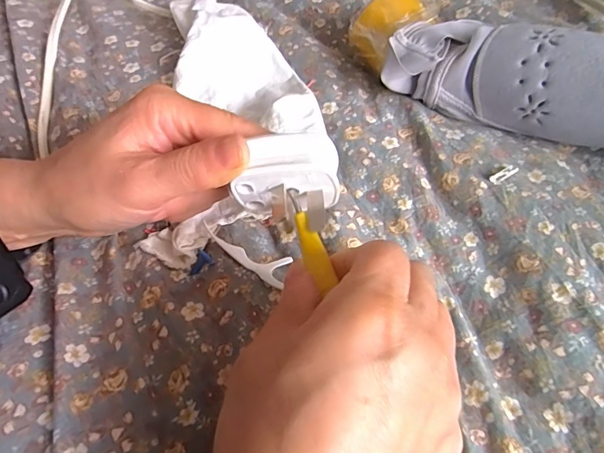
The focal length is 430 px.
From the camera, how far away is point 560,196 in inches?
10.55

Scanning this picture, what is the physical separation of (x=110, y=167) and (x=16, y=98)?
209 millimetres

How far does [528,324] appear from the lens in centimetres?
23.0

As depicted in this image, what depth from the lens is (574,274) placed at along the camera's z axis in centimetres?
23.6

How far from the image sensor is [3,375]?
209mm

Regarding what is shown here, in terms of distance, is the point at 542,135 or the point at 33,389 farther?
the point at 542,135

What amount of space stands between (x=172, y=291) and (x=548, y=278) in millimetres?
208

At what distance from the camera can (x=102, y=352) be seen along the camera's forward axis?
0.22 m

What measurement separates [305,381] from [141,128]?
143 mm

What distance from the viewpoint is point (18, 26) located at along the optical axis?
37.4 cm

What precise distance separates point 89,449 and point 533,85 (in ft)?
1.05

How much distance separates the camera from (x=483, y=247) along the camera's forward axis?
260 mm

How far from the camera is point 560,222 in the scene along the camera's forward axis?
0.26 metres

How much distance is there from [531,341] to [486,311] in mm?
26

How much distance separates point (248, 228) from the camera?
0.884 feet

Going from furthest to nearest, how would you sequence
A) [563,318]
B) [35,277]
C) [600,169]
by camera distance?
[600,169] → [35,277] → [563,318]

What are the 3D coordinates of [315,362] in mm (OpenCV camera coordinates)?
(4, 42, 132)

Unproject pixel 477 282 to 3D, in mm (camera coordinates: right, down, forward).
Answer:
(101, 32, 249)

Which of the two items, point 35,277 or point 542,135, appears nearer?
point 35,277

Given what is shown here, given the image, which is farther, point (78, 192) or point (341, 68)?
point (341, 68)

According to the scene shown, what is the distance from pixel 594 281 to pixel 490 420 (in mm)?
100

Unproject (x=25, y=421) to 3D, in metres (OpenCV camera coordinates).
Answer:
(-0.126, 0.089, 0.196)

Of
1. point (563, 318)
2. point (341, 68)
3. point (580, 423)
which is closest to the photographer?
point (580, 423)
